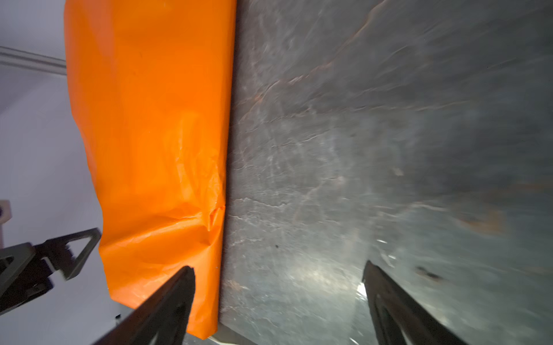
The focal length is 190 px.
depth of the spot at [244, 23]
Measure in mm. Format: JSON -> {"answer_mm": 189}
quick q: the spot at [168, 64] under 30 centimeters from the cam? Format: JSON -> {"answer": true}
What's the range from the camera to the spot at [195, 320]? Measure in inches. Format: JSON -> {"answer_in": 9.5}
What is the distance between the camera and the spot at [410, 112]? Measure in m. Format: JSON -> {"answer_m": 0.120}
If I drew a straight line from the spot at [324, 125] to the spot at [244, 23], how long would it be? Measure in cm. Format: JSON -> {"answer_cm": 12.7}
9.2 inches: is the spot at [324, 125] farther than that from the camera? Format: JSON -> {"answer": false}
